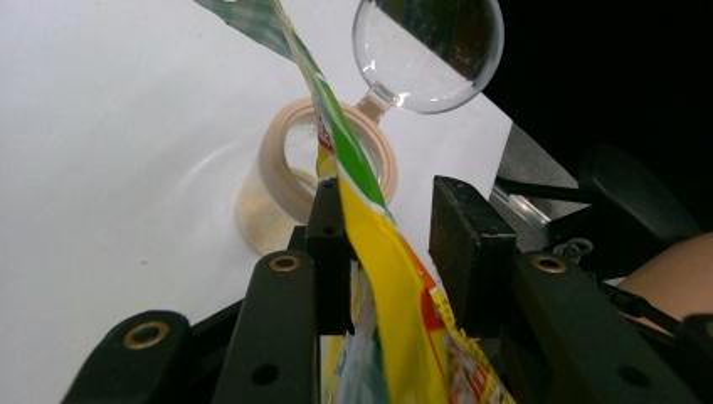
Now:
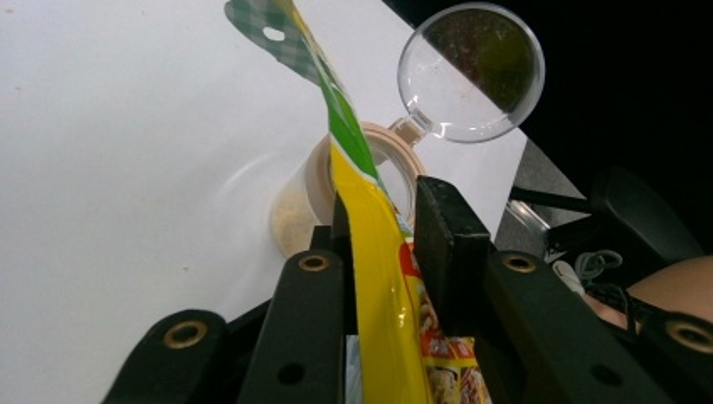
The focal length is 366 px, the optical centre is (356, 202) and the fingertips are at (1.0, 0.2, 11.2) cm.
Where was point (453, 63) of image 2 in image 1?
[410, 28]
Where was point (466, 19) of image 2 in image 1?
out of view
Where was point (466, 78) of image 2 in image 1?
[425, 44]
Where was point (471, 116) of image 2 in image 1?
[433, 86]
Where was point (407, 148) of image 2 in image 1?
[373, 126]
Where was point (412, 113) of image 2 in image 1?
[374, 86]
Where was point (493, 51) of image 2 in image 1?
[451, 13]
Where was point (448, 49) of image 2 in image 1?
[403, 14]
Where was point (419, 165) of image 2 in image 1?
[386, 144]
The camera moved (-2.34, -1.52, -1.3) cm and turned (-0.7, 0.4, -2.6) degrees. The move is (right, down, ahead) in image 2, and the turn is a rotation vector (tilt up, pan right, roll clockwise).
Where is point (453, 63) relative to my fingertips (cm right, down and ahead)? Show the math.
Match in image 1: (410, 28)
Lens distortion: small
With the camera's turn undone = (410, 28) rotated by (0.7, -0.4, 2.6) degrees = (416, 25)
Shift in y = 25 - 63 = -38 px
Pixels from centre = 25 - 202 = -177 px
Depth = (focal length * move down - pixels from centre * move ahead) / shift = (366 * (-1.52) - (-177) * (-1.3)) / (-38) = (-556.32 - 230.1) / (-38) = -786.42 / (-38) = 20.7 cm
Right of the camera = (x - centre x) * depth / focal length = (453 - 356) * 20.7 / 366 = 5.5 cm
Down from the camera = (y - centre y) * depth / focal length = (63 - 202) * 20.7 / 366 = -7.9 cm
From the fingertips = (right, down, depth) - fingertips = (5.5, -7.9, 20.7) - (1.0, 0.2, 11.2) = (4.5, -8.1, 9.5) cm
Would the fingertips close on that exact spot? no
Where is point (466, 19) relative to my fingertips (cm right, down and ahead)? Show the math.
Match in image 1: out of view, so can't triangulate
Depth by eye ~ 19.0 cm
Right of the camera = (x - centre x) * depth / focal length = (466 - 356) * 19.0 / 366 = 5.7 cm
Down from the camera = (y - centre y) * depth / focal length = (19 - 202) * 19.0 / 366 = -9.5 cm
From the fingertips = (right, down, depth) - fingertips = (5.7, -9.5, 19.0) - (1.0, 0.2, 11.2) = (4.7, -9.7, 7.8) cm
Would the fingertips close on that exact spot? no
